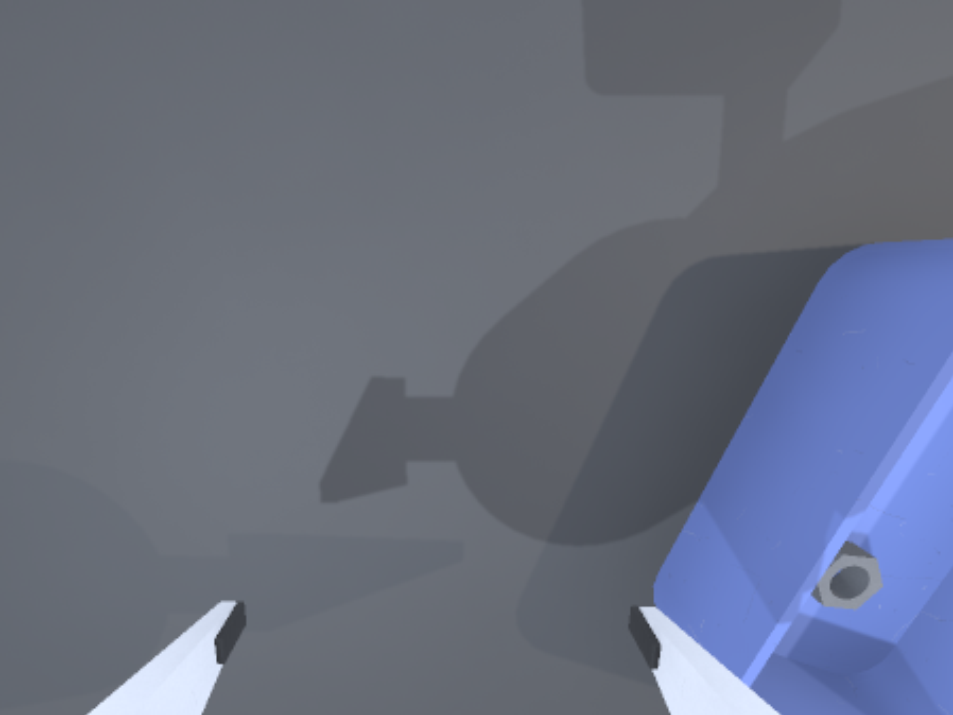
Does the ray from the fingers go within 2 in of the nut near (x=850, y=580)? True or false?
False.
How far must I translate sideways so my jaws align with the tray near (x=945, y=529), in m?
Something like 0.171 m right.
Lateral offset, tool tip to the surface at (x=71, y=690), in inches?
Probably 5.5 in left.
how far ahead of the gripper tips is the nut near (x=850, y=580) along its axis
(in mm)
Around 37 mm forward.
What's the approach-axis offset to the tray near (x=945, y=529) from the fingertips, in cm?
Approximately 4.1 cm.
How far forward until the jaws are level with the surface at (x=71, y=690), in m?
About 0.044 m.
